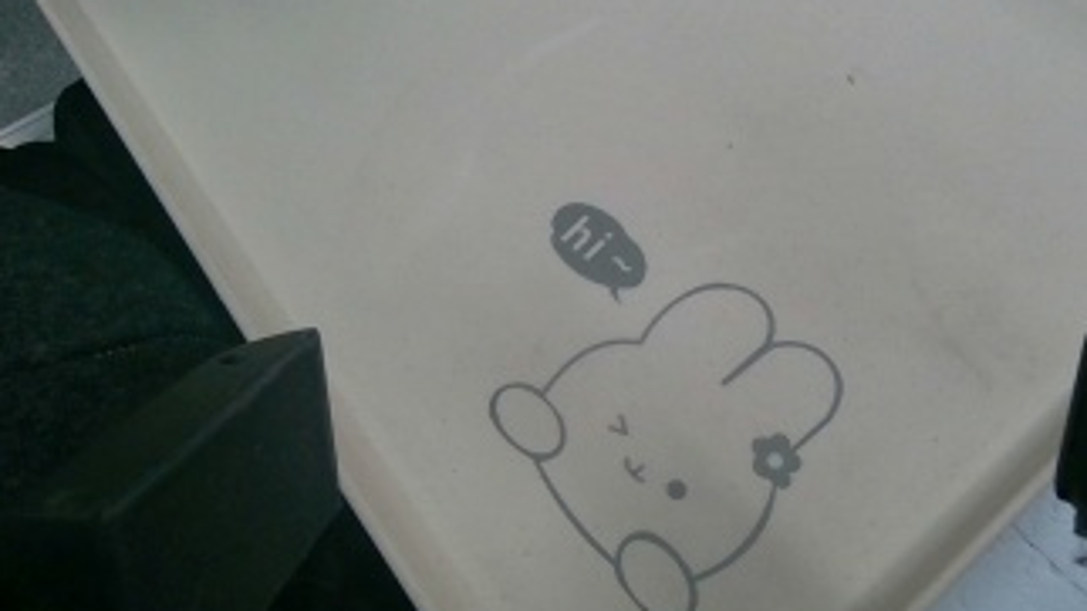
1. With the camera turning leftward, would whatever is at the centre of the current view leave the shot later or earlier than the cream tray at (926, 160)?
later
2. Which one is the better candidate to be covered up by placing the other over it, the grey rabbit drawing or the speech bubble?
the speech bubble
3. For a loop over y counting down from height-1 in top-left-origin pixel coordinates, which is reached first, the speech bubble or the grey rabbit drawing?
the grey rabbit drawing
4. If you moved each item into the custom-cut foam slot meant for the other, which would drop in easily, the grey rabbit drawing or the speech bubble?
the speech bubble
